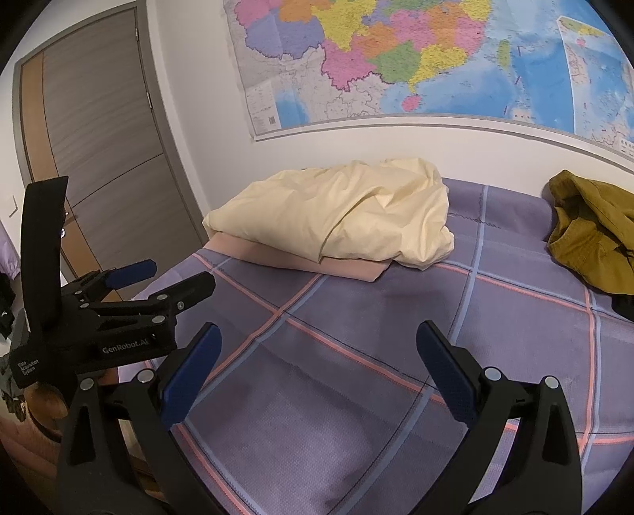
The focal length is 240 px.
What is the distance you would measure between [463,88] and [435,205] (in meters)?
0.204

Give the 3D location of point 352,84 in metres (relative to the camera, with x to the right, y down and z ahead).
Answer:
(0.065, -0.317, 0.364)

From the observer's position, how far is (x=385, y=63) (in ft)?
0.974

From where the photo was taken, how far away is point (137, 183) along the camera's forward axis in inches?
39.48

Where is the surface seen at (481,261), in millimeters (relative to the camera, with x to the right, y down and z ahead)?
(190, 4, 238)

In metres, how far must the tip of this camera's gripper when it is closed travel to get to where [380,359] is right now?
0.094

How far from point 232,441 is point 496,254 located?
0.340 meters

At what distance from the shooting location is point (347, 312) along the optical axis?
241 mm

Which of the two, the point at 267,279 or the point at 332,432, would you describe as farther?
the point at 267,279

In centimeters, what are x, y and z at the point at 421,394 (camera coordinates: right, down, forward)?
(8.0, 10.5, 15.5)

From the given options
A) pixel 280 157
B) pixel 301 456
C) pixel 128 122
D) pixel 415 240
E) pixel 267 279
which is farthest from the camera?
pixel 128 122

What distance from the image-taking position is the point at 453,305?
0.684 ft

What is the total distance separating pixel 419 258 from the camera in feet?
0.740

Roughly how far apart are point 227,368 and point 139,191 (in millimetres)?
1271

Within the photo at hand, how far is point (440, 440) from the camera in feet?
0.396

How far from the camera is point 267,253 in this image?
334mm

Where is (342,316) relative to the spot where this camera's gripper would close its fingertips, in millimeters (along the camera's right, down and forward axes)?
(23, 22, 109)

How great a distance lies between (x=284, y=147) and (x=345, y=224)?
44.0 centimetres

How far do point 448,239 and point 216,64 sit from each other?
2.675ft

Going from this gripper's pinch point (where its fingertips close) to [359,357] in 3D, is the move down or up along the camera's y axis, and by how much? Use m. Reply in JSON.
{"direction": "down", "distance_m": 0.050}

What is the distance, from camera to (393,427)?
0.465 ft

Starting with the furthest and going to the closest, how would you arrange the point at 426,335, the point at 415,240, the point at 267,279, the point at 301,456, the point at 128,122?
the point at 128,122
the point at 267,279
the point at 415,240
the point at 301,456
the point at 426,335

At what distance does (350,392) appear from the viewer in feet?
0.572

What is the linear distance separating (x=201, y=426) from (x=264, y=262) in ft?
0.751

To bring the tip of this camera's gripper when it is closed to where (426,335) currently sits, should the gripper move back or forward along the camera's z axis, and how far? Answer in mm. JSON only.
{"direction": "back", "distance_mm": 32}

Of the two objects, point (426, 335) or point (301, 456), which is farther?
point (301, 456)
